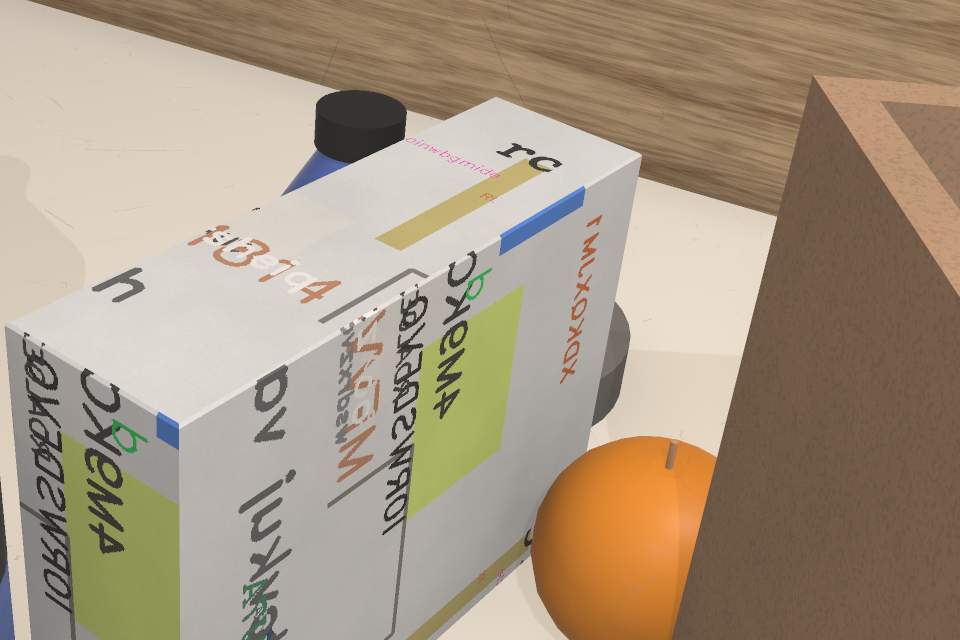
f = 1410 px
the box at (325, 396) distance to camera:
34.7cm
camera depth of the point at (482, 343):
40.6cm
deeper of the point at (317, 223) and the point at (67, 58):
the point at (67, 58)
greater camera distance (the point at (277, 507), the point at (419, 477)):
the point at (419, 477)
